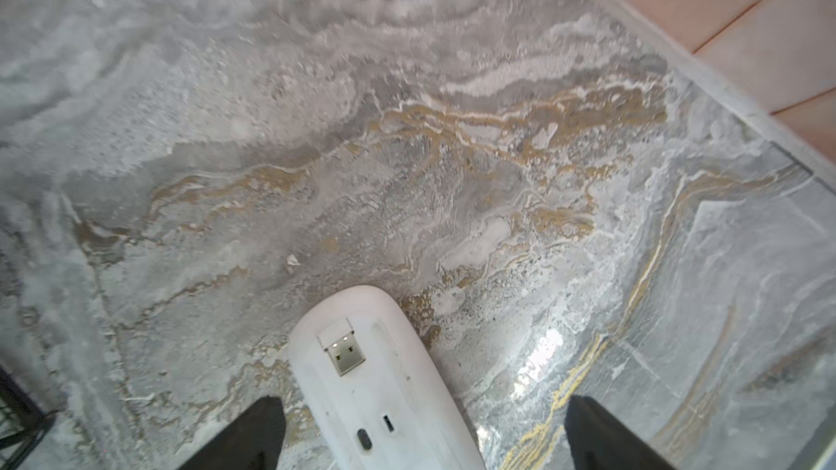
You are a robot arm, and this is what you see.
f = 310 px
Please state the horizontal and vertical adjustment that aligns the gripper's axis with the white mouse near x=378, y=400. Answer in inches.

Left: 0.9 inches; down: 1.2 inches

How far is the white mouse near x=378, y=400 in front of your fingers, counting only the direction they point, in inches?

1.1 inches

